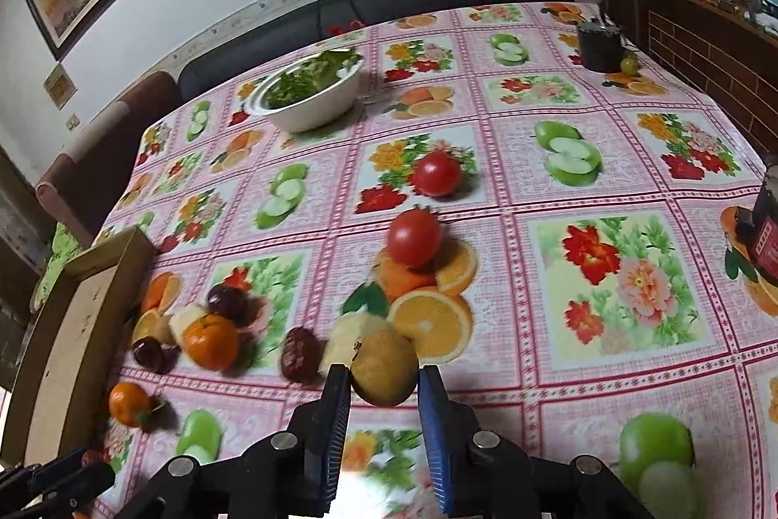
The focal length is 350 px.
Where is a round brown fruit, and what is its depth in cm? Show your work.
Position in the image: (386, 364)
Edge pixels: (369, 403), (402, 336)
Span in pixels = √((402 - 369)² + (403 - 336)²) = 75 px
Actual span ≈ 2.7 cm
Depth = focal length · actual span / span in pixels = 350 · 2.7 / 75 = 12.6 cm
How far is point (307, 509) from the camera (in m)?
0.06
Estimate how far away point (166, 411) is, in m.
0.20
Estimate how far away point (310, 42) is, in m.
1.17
